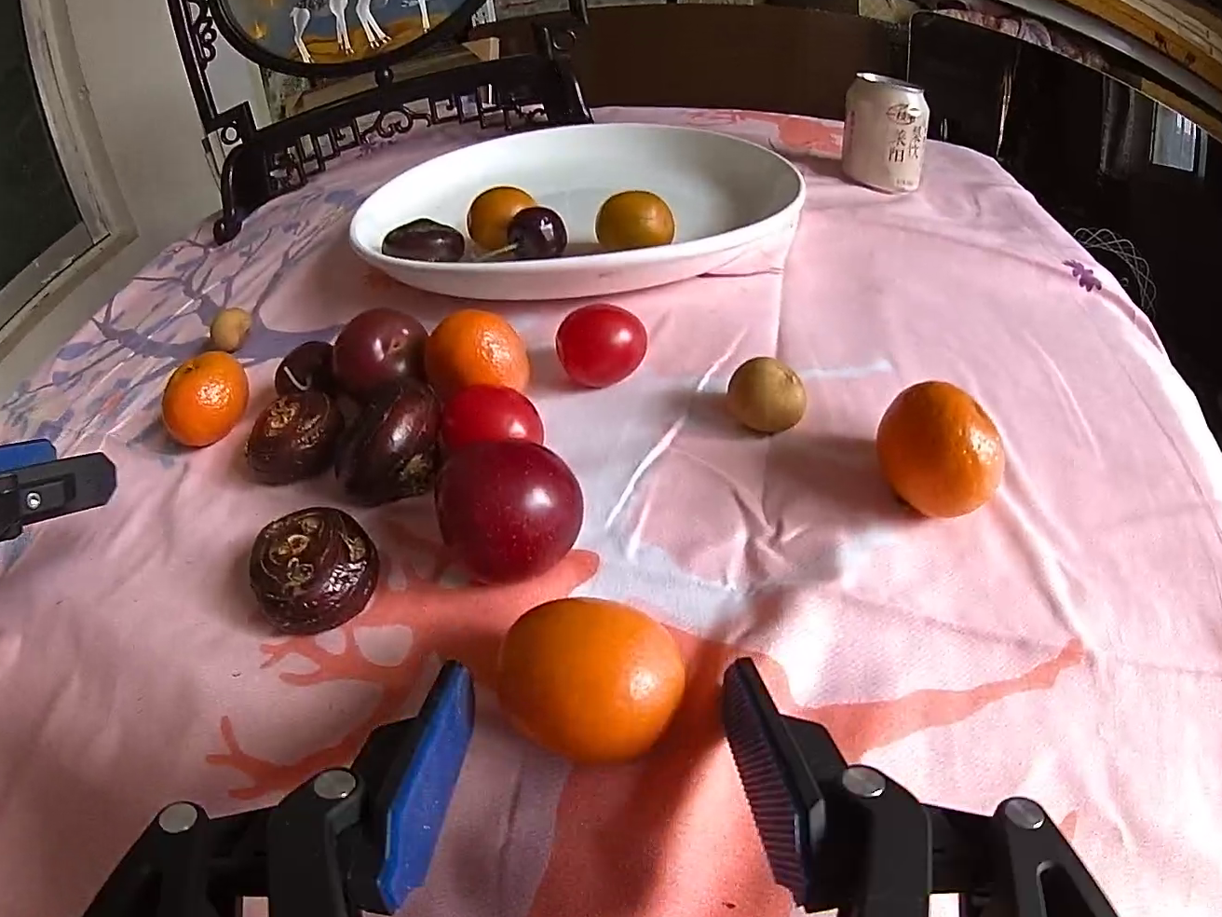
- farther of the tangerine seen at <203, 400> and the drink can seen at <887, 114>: the drink can
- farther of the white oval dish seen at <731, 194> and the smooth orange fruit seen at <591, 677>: the white oval dish
